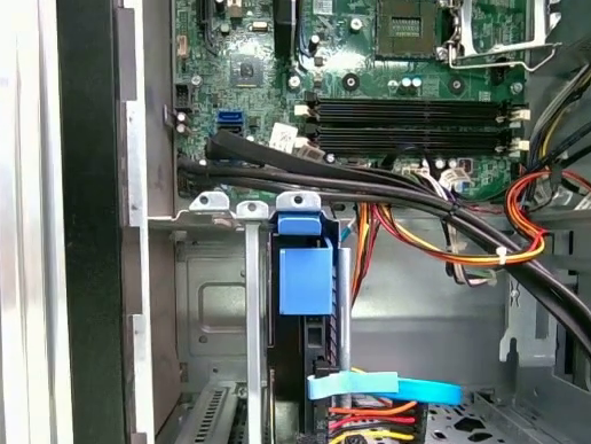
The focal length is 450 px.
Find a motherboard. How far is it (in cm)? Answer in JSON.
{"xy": [348, 69], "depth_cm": 31.2}
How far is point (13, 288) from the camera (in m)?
0.327
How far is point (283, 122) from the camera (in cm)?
31.1
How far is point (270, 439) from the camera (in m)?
0.186
